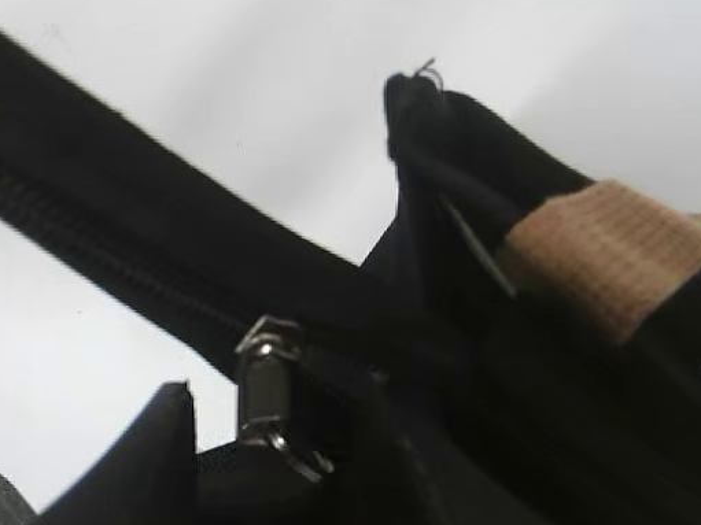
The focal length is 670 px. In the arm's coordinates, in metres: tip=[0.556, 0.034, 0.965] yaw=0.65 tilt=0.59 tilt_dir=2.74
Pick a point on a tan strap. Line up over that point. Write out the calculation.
Tan strap: at (609, 252)
Going straight down, the gripper lands at: (401, 382)
Offset right in the image ~ 0.059 m
Offset up in the image ~ 0.033 m
Image right, in the arm's axes = (cos(yaw), sin(yaw)) = (cos(0.65), sin(0.65)) = (0.796, 0.605)
Image up, in the arm's axes = (-sin(yaw), cos(yaw)) = (-0.605, 0.796)
Move = offset right * image right + offset up * image up = 0.059 * (0.796, 0.605) + 0.033 * (-0.605, 0.796) = (0.027, 0.062) m
New position = tip + move = (0.556, 0.034) + (0.027, 0.062) = (0.583, 0.096) m
Length of the move = sqrt(0.027**2 + 0.062**2) = 0.068 m
Lined up before moving (within 0.02 m)? 0.068 >= 0.02, so no
